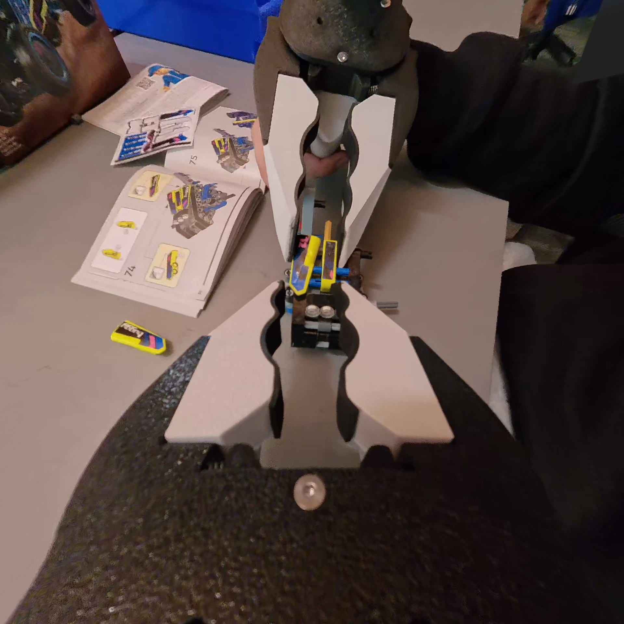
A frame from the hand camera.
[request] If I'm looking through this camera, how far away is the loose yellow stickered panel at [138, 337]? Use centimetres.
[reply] 17.3cm
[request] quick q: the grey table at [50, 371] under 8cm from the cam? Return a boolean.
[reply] false
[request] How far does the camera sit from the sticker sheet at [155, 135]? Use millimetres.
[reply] 272mm
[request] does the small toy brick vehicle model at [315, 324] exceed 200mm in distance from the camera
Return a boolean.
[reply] false
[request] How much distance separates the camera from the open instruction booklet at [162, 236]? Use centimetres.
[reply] 20.7cm
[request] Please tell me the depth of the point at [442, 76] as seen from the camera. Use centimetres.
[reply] 20.8cm
